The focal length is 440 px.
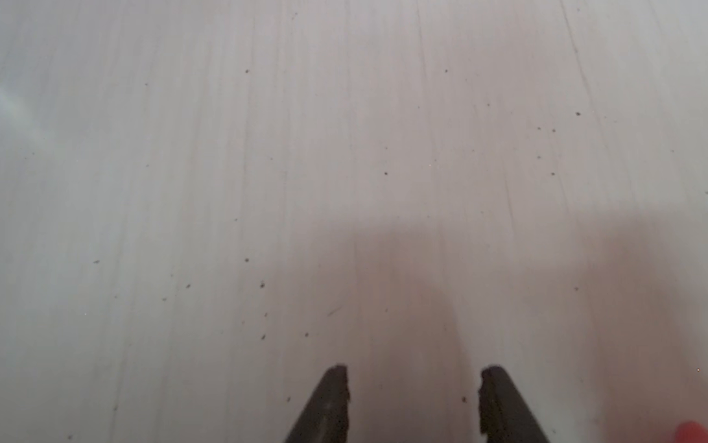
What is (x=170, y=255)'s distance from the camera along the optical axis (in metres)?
0.125

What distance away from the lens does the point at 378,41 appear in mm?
143

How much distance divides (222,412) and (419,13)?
0.413 feet

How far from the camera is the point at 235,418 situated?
11.4 centimetres

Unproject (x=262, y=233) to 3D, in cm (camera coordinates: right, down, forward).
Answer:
(-2.4, 0.2, 12.6)

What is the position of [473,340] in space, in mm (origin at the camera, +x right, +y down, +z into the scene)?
(31, 28, 115)

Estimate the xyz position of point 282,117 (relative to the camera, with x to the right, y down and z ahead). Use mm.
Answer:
(-22, -31, 136)

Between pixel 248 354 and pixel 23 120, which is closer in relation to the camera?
pixel 248 354

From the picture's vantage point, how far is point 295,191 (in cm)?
12.9

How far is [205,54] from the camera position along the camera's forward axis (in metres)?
0.144

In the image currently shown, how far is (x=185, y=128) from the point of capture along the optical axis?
137 mm

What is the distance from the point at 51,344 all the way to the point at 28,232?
29 millimetres

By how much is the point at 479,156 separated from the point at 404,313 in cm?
4.9

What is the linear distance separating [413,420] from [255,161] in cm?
7.7

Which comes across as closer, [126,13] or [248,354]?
[248,354]

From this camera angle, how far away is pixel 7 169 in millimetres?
135

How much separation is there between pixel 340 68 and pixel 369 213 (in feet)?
0.158

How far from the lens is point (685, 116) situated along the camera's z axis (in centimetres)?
13.0

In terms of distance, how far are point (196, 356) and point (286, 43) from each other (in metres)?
0.091

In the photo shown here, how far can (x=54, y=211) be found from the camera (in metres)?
0.131

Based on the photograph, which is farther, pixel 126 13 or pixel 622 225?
pixel 126 13
